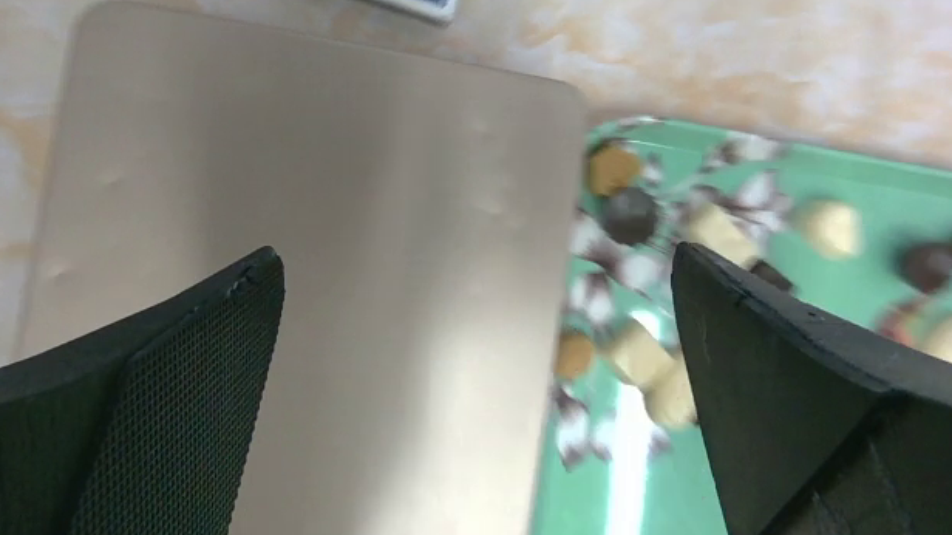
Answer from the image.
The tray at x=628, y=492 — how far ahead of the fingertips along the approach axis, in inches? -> Still 0.5 inches.
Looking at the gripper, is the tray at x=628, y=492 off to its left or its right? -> Right, I think.
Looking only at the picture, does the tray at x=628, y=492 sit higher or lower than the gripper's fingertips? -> The tray at x=628, y=492 is lower in the picture.
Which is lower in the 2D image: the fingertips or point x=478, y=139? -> The fingertips are lower in the 2D image.
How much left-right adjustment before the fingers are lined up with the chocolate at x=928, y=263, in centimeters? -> From here, 23.8 centimeters right.
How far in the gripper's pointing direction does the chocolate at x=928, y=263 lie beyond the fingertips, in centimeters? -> Looks like 10.9 centimeters.
